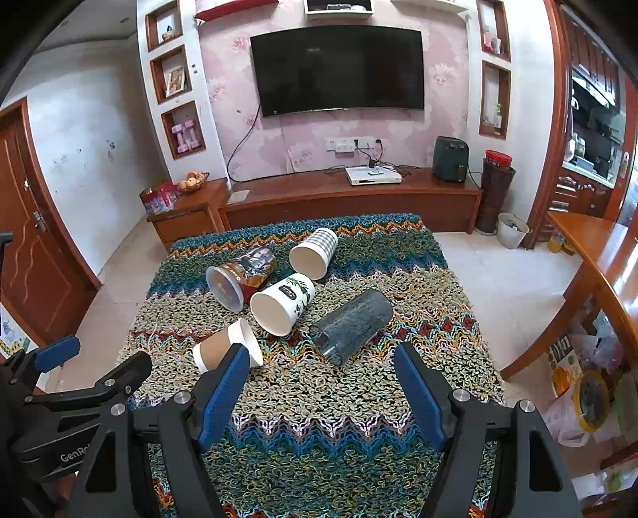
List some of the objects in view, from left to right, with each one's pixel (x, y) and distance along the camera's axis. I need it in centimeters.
- white paper cup: [207, 354]; 28.7 cm
- brown plastic cup: [233, 283]; 35.3 cm
- white paper cup: [276, 309]; 32.6 cm
- checkered paper cup: [311, 258]; 41.0 cm
- dark glass cup: [338, 335]; 28.5 cm
- white router box: [364, 175]; 139.7 cm
- wooden tv cabinet: [442, 206]; 140.5 cm
- dark green air fryer: [450, 160]; 128.9 cm
- white trash bin: [511, 230]; 130.4 cm

